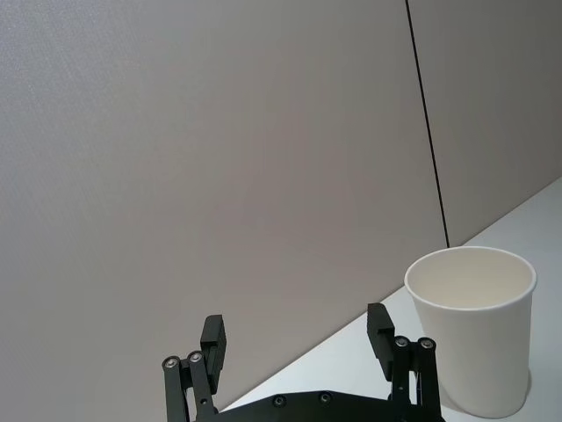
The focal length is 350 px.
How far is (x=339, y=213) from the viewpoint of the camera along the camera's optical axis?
1.288 ft

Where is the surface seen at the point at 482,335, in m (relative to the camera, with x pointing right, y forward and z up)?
(0.137, 0.236, -0.089)

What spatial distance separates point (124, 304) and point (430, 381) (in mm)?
250

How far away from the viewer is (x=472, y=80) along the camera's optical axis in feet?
1.55

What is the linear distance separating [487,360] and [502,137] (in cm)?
40.3

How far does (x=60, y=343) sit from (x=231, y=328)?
14.5 cm

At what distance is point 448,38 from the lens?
0.44 m

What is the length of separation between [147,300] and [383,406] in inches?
9.56

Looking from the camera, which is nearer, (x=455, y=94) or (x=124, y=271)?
(x=124, y=271)

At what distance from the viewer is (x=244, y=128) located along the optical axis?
0.33 m

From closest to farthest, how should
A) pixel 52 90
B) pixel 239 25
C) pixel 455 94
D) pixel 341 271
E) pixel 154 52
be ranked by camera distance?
pixel 52 90 → pixel 154 52 → pixel 239 25 → pixel 341 271 → pixel 455 94

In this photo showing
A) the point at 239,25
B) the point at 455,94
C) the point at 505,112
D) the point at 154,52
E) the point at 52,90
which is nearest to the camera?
the point at 52,90

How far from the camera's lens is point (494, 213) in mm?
543

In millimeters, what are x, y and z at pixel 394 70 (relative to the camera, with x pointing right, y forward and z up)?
(133, 407, 160)

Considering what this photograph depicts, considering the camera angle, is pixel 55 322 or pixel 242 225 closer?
pixel 55 322

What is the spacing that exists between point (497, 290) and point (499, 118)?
1.154 feet

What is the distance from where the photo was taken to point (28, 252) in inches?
10.02

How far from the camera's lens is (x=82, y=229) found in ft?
0.89

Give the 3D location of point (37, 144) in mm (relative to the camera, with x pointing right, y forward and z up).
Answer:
(-179, 250, 45)

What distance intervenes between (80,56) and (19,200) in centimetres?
11.5

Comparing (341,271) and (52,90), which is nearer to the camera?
(52,90)

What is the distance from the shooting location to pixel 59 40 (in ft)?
0.82

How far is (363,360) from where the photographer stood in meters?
0.36
